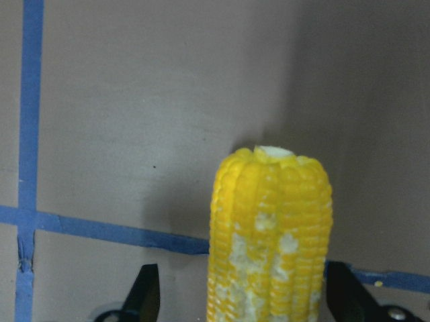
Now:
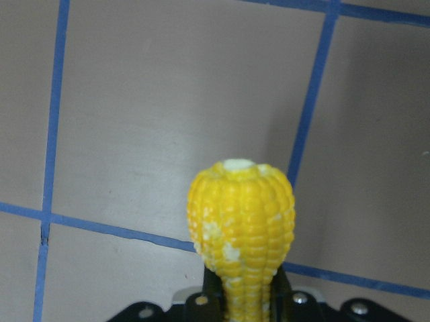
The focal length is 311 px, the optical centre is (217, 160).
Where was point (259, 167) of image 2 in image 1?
moved
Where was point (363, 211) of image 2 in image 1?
out of view
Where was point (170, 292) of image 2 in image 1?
out of view
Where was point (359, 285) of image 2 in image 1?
out of view
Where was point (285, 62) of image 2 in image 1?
out of view
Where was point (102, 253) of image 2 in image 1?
hidden
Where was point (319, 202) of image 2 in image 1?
out of view
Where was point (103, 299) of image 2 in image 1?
out of view
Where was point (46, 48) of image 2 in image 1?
out of view
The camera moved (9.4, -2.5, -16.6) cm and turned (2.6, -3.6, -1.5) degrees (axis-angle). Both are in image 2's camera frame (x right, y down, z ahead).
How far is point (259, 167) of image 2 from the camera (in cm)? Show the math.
Match in image 1: it moved, so can't triangulate
Estimated depth ≈ 14.2 cm
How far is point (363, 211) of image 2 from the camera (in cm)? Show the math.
Match in image 1: out of view, so can't triangulate
Estimated depth ≈ 31.1 cm
